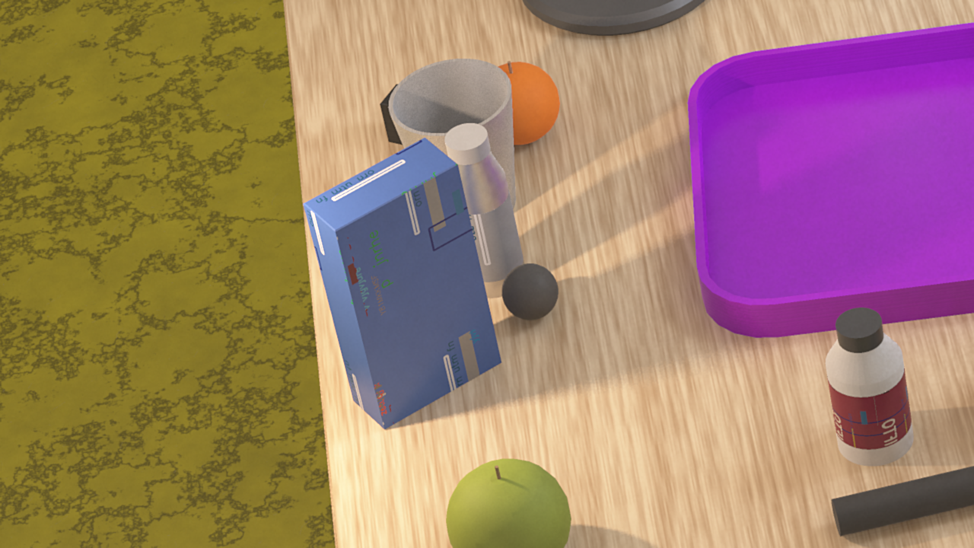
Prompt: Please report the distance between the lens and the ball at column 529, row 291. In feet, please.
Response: Roughly 9.3 feet

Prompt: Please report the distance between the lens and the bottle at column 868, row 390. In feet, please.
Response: Roughly 8.7 feet

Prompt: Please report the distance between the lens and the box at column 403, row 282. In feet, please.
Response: Roughly 9.0 feet

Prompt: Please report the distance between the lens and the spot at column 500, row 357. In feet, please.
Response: Roughly 9.3 feet

